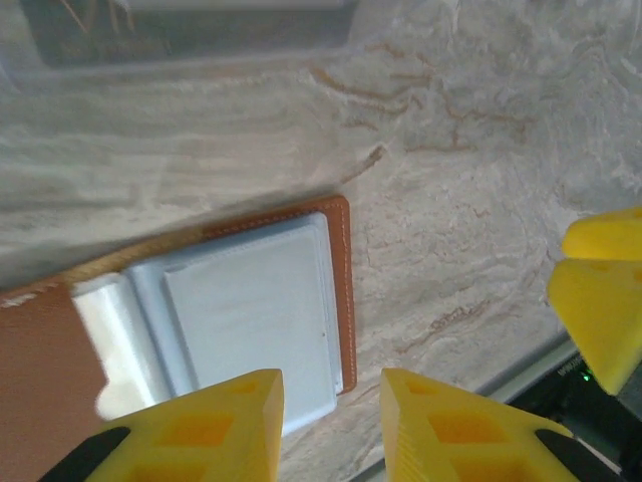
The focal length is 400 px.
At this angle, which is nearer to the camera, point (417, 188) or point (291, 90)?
point (291, 90)

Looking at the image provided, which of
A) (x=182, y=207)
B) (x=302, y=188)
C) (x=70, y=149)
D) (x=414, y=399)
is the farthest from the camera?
(x=302, y=188)

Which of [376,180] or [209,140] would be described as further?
[376,180]

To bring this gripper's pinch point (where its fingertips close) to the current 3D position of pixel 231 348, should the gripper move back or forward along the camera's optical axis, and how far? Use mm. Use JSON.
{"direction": "forward", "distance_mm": 54}

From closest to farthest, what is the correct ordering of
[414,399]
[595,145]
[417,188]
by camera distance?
[414,399]
[417,188]
[595,145]

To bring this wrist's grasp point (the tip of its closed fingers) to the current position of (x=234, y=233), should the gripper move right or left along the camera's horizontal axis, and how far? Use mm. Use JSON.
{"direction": "left", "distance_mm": 34}

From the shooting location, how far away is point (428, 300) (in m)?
0.222

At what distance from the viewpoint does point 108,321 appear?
0.409 ft

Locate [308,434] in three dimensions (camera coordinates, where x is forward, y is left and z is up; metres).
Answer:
(0.210, 0.009, -0.103)

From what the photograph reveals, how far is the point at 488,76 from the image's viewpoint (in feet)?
0.598

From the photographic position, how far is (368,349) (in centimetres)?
21.0

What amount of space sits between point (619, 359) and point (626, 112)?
0.733 feet

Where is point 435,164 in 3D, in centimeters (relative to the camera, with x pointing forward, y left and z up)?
(18.6, -5.2, 3.7)

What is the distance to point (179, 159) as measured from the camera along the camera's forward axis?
0.126 m

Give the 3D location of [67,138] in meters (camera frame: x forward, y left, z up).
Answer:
(0.109, 0.072, 0.029)

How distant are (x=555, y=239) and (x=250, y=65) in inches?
9.48

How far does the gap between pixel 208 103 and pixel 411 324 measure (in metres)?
0.158

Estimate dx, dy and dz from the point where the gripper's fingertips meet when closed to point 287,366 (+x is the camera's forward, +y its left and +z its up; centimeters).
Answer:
(6.9, 1.7, -1.6)

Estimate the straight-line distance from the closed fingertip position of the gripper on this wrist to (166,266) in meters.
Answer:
0.066

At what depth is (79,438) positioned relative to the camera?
13.2 cm

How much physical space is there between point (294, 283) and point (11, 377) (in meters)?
0.090

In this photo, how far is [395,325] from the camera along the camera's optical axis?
21.5 centimetres

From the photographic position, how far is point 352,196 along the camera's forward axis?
0.548 ft

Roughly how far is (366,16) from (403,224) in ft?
0.297

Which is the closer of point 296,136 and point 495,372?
point 296,136

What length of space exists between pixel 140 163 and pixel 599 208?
12.18 inches

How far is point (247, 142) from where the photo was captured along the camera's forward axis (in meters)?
0.135
